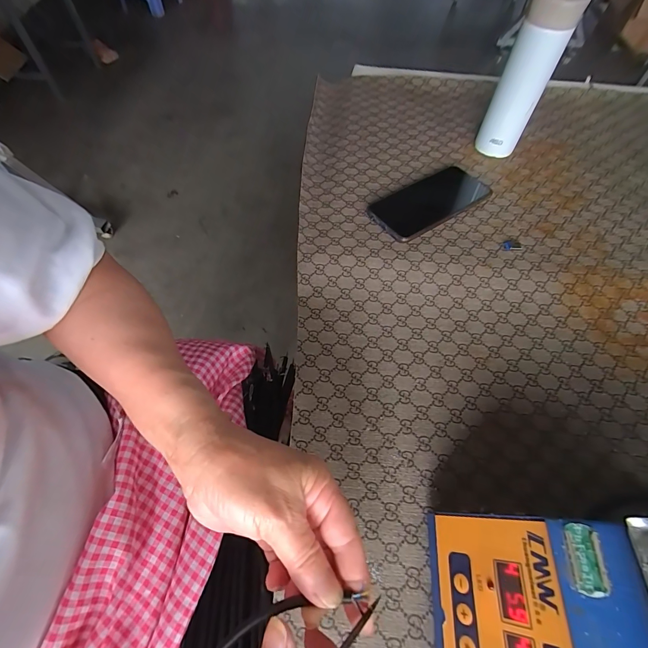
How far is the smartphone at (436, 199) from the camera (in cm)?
45.1
